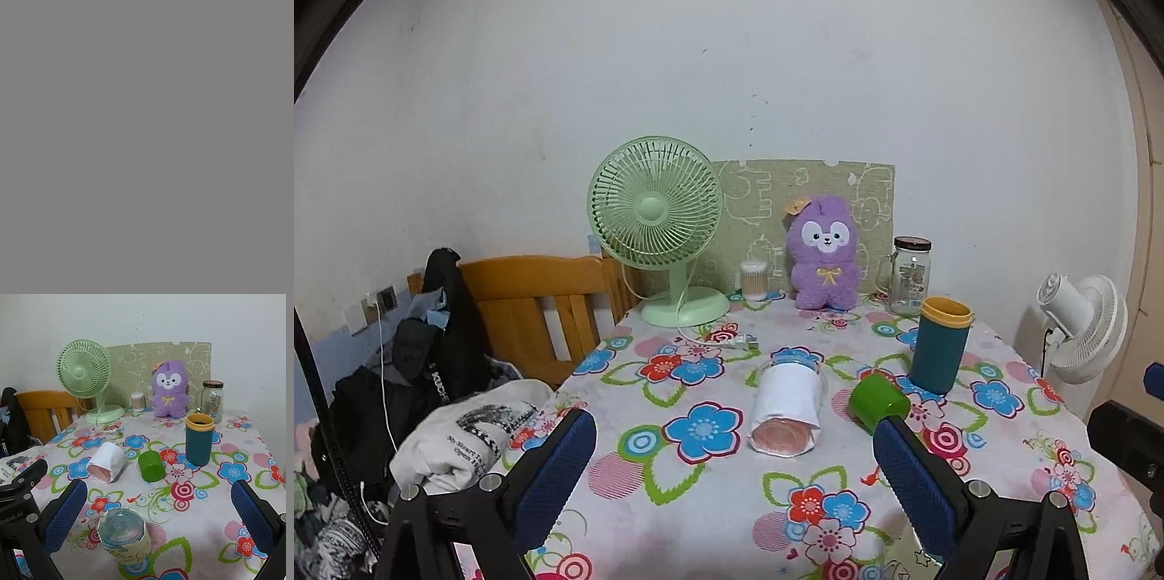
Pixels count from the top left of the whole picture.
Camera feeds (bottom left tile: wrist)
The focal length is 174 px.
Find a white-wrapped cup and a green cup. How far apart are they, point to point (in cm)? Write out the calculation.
White-wrapped cup: at (106, 462), depth ≈ 33.3 cm
Green cup: at (151, 466), depth ≈ 33.2 cm
Gap in the image plane ≈ 8.9 cm
Depth gap = 33.3 − 33.2 = 0.1 cm
Distance = √(gap in the image plane² + depth gap²) = √(8.9² + 0.1²) = 8.9 cm
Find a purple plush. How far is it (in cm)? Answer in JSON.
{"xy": [170, 394], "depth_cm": 61.6}
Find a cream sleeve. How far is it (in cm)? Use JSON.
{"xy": [131, 553], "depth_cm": 17.2}
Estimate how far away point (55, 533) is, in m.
0.062
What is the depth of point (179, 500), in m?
0.305
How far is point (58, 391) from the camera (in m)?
0.803
